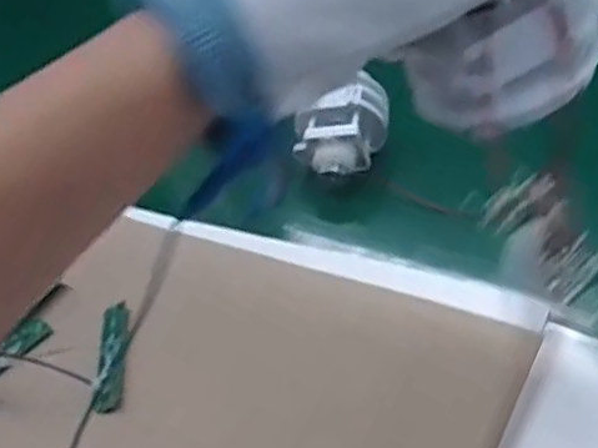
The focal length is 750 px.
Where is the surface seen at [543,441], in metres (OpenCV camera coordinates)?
(0.136, 0.120, 0.402)

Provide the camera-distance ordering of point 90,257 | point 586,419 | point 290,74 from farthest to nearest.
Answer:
point 90,257, point 586,419, point 290,74

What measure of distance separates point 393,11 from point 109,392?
319 mm

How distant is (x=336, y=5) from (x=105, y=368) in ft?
1.069

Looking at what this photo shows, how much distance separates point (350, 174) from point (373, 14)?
0.367 metres

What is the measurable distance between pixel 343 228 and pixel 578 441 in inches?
9.23

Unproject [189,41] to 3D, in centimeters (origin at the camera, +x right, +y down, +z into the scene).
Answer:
(-2.7, -4.5, 18.9)

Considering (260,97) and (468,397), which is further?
(468,397)

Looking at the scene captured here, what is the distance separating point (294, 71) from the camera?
20.1 cm

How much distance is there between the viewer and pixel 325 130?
56.7cm

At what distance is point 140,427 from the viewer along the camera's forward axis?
44.7cm

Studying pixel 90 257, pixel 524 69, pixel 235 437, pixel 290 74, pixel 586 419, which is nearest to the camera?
pixel 290 74

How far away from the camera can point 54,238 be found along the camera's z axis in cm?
20.8

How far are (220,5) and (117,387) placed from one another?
0.313 m

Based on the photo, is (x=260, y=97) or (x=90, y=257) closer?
(x=260, y=97)

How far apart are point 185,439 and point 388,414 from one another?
0.443 feet

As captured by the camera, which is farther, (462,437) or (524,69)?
(462,437)

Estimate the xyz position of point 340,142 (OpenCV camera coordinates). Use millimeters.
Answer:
(31, -61, 565)

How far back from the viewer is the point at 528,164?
70.3 cm

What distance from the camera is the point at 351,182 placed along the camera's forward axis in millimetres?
568

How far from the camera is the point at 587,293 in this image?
0.198m

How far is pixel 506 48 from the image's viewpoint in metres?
0.245

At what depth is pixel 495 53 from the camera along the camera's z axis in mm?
244
